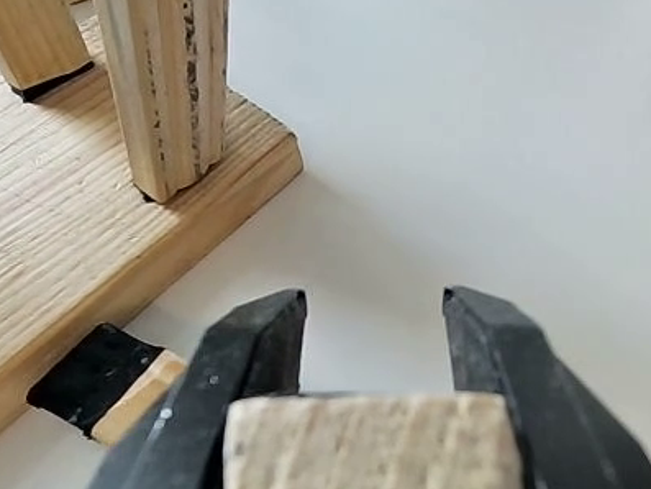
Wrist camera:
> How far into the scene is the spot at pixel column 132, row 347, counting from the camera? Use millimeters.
Somewhere near 185 millimeters.
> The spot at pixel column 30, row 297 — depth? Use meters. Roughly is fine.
Depth: 0.19 meters.
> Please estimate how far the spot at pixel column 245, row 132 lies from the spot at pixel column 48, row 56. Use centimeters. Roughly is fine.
Around 9 centimeters.
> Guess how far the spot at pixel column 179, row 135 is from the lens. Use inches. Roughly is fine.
The depth is 7 inches.
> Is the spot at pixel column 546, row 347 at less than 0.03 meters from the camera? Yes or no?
No
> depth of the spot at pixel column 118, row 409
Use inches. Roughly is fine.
Estimated at 7 inches.
